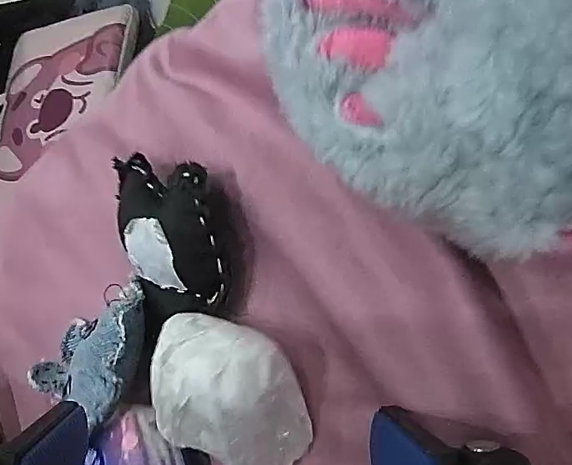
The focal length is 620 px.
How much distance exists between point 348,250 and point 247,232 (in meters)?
0.037

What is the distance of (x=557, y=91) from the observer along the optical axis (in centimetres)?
9.0

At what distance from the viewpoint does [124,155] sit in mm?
232

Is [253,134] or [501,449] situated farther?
[253,134]

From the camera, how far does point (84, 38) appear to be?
0.934 meters

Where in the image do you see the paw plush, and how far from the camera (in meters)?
[483,57], 0.095 meters

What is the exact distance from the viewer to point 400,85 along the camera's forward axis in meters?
0.109

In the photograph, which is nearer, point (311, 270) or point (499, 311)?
point (499, 311)

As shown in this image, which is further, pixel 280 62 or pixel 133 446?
pixel 133 446

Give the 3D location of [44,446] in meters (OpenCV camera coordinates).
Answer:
(-0.045, 0.040, 0.105)

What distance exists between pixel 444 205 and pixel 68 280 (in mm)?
184

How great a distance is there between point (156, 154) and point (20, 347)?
11.9cm

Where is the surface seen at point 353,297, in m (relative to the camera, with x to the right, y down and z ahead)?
(0.018, 0.017, 0.162)

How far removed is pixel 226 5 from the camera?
0.210m

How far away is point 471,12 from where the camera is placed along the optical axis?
9.7 centimetres

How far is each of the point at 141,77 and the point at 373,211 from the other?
0.398 feet

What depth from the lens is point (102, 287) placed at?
231 mm

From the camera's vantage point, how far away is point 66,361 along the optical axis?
0.207 metres
